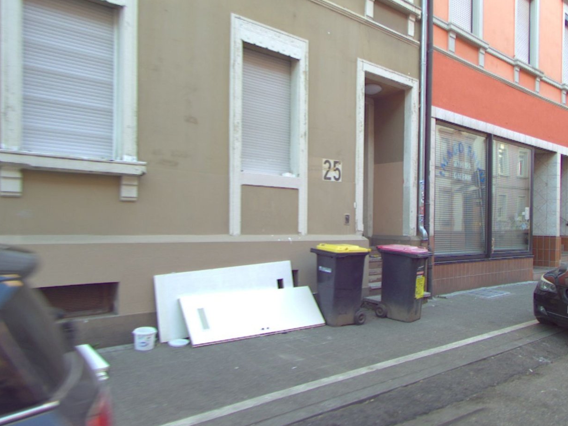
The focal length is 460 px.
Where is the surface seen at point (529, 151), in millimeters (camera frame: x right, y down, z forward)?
(6355, -1532, 11813)

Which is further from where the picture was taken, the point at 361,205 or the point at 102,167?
the point at 361,205

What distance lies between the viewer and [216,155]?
5.97 m

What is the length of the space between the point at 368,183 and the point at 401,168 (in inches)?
29.5

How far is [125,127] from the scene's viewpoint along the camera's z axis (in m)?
5.25

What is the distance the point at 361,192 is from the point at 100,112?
4.12 metres

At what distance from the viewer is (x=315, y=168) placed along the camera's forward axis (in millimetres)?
6973

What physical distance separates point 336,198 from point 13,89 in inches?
175

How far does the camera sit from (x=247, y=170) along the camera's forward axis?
621 cm

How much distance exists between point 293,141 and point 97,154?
110 inches

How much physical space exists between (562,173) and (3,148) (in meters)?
14.6

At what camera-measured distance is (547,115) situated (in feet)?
39.6

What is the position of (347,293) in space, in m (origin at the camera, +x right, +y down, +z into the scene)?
(0.86, 1.05, 6.21)

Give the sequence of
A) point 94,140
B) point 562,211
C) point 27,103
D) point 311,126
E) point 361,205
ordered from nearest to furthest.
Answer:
point 27,103
point 94,140
point 311,126
point 361,205
point 562,211

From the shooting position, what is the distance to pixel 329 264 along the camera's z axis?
6355 millimetres

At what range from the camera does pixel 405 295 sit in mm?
6665

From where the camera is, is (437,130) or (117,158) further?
(437,130)

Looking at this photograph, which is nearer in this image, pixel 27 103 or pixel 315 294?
pixel 27 103

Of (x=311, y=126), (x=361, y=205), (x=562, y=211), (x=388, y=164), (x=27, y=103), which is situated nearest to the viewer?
(x=27, y=103)

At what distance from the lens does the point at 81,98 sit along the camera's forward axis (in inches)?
202

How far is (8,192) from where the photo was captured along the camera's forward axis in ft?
14.9

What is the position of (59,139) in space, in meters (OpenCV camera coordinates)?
(-2.38, -0.75, 5.01)

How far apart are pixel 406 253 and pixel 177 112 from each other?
144 inches
